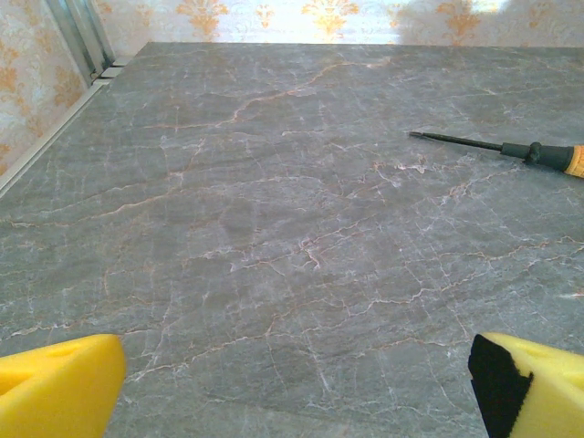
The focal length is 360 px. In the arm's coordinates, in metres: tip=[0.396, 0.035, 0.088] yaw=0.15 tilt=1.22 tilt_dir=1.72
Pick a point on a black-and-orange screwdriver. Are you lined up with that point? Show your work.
Black-and-orange screwdriver: pixel (511, 149)
Spot straight below the gripper: (294, 430)
Error right in the image ≈ 0.156 m
Error up in the image ≈ 0.174 m
Image right, in the arm's axes = (cos(yaw), sin(yaw)) = (cos(0.15), sin(0.15)) = (0.989, 0.149)
Image up, in the arm's axes = (-sin(yaw), cos(yaw)) = (-0.149, 0.989)
Move = error right * image right + error up * image up = 0.156 * (0.989, 0.149) + 0.174 * (-0.149, 0.989) = (0.128, 0.195) m
New position = tip + move = (0.396, 0.035) + (0.128, 0.195) = (0.524, 0.230) m
Length of the move = sqrt(0.128^2 + 0.195^2) = 0.233 m
Lined up (within 0.02 m)? 0.233 >= 0.02, so no
